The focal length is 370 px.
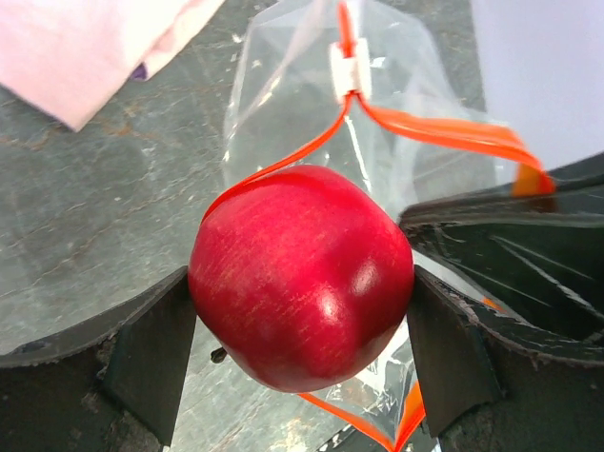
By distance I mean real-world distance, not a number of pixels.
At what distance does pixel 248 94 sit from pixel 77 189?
0.153 m

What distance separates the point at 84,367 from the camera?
0.071m

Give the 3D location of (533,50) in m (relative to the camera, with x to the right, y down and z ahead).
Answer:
(0.388, -0.294, 0.610)

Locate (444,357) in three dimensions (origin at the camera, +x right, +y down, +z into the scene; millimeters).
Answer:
(40, 37, 105)

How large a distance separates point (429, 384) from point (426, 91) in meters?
0.477

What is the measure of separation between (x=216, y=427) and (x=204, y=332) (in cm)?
7.2

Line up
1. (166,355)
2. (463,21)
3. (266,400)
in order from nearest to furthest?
(166,355), (266,400), (463,21)

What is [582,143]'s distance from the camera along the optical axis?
58.9cm

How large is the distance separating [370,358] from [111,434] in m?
0.070

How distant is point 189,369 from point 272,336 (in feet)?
0.623

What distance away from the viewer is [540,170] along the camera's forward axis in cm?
12.2

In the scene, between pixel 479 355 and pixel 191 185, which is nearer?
pixel 479 355

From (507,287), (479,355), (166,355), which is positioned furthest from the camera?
(507,287)

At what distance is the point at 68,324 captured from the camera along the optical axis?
21.6 centimetres

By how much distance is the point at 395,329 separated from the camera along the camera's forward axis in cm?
12.0

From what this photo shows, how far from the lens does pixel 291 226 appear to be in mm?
107

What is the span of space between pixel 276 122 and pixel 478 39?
52.2cm

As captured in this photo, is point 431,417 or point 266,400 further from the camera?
point 266,400

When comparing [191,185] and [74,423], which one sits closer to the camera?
[74,423]

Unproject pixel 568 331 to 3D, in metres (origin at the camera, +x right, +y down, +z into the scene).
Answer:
(0.100, 0.040, 0.137)

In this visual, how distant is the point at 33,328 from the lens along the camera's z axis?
0.673ft

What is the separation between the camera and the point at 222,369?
0.280 metres

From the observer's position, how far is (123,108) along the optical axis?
243 mm
